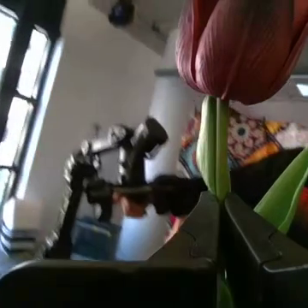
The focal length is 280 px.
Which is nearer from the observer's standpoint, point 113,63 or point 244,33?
point 244,33

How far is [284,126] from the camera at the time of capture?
1.577 meters

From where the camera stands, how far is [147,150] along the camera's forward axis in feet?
2.123

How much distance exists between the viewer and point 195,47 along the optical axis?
10.3cm

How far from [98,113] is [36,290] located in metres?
3.051

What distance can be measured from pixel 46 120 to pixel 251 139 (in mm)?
1959

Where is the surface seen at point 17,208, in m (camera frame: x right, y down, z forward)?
(-1.270, 0.515, 2.819)

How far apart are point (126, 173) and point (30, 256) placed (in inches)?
103.25

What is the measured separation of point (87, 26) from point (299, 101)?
2602 millimetres

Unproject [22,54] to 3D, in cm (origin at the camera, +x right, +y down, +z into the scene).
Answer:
(-31.3, -24.1, 72.3)

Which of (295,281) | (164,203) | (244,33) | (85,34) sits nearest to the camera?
(295,281)

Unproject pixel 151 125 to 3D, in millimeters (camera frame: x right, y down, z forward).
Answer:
(-2, -64, 628)

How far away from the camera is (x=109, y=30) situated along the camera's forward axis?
2870mm

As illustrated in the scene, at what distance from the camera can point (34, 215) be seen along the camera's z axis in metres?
2.907

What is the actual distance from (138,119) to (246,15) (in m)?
3.192

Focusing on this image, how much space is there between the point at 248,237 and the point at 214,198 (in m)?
0.029

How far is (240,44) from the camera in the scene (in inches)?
3.65

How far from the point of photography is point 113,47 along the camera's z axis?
292.4 centimetres

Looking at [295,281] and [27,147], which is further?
[27,147]

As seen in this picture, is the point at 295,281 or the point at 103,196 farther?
the point at 103,196

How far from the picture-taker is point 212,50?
9.7 cm

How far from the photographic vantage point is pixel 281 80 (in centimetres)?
9.8

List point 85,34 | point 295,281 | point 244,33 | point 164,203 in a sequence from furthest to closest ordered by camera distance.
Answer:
point 85,34
point 164,203
point 244,33
point 295,281
